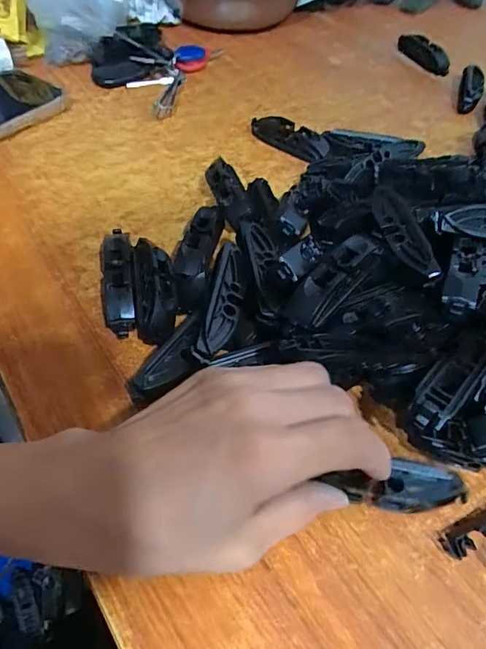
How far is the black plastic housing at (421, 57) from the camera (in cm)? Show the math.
Endpoints: (399, 36), (449, 70)
Real size ≈ 6.5 cm
Size in pixels = √((449 − 399)² + (70 − 36)²) = 60 px
Focal length ≈ 490 px
Depth = focal length × real size / size in pixels = 490 × 6.5 / 60 = 53.1 cm
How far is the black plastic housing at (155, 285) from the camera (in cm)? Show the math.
Endpoints: (150, 241), (155, 345)
Real size ≈ 6.1 cm
Size in pixels = √((155 − 150)² + (345 − 241)²) = 104 px
Depth = focal length × real size / size in pixels = 490 × 6.1 / 104 = 28.7 cm
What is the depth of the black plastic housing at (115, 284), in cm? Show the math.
Endpoints: (116, 229), (120, 339)
Real size ≈ 6.6 cm
Size in pixels = √((120 − 116)² + (339 − 229)²) = 110 px
Depth = focal length × real size / size in pixels = 490 × 6.6 / 110 = 29.4 cm
